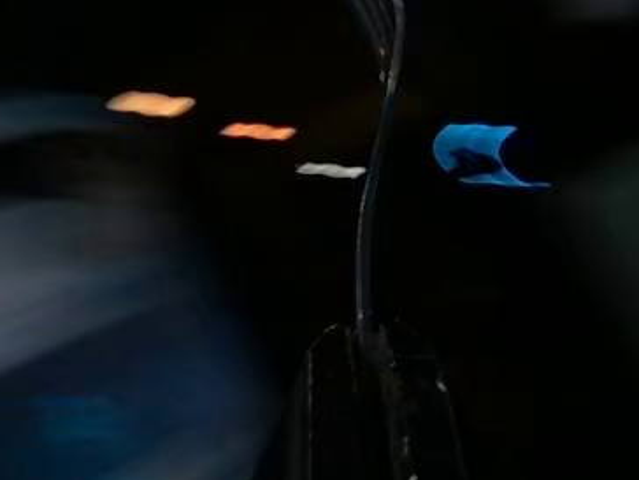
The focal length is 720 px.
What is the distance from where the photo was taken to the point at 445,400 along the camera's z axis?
0.08m

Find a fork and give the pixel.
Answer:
[392, 69]

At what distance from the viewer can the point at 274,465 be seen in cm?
8.0

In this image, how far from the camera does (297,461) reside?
3.04 inches

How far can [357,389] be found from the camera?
0.285 feet
